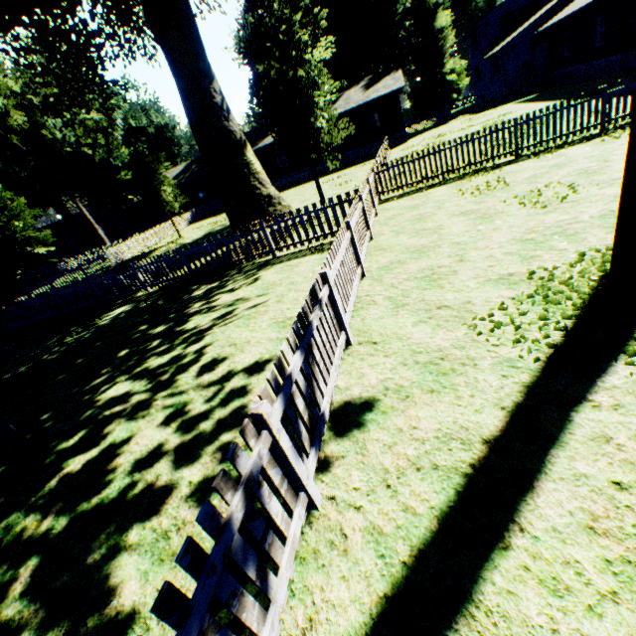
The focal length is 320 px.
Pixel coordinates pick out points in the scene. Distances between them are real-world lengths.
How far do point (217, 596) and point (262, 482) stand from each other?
683 mm

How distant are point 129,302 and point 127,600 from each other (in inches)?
481

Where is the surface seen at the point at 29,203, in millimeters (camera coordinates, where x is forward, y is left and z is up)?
(38875, 35291, 14031)

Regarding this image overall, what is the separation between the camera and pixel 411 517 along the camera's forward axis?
261 centimetres

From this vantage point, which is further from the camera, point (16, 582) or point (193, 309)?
point (193, 309)

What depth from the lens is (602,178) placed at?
7223 millimetres

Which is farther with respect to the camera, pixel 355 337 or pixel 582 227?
pixel 582 227

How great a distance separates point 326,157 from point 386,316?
476 inches

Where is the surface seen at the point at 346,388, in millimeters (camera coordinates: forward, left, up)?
(4195, -374, -924)

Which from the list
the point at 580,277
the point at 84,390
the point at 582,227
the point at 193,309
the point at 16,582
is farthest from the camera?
the point at 193,309

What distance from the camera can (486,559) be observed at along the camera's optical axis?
7.27ft

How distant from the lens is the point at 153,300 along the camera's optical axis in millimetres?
11773

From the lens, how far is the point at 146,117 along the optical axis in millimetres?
50688

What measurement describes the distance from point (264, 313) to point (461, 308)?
415cm

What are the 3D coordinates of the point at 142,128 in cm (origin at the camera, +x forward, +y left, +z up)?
(5134, 2832, 3057)

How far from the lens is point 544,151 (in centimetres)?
1091

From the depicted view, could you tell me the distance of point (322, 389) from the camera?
3.74m

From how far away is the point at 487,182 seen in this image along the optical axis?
32.6 feet

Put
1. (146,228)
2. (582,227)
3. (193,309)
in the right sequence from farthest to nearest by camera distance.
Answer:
(146,228), (193,309), (582,227)

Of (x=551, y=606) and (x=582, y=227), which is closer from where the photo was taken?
(x=551, y=606)

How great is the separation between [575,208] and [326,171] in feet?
100

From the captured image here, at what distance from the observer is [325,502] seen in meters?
2.97

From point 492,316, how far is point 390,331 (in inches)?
56.1
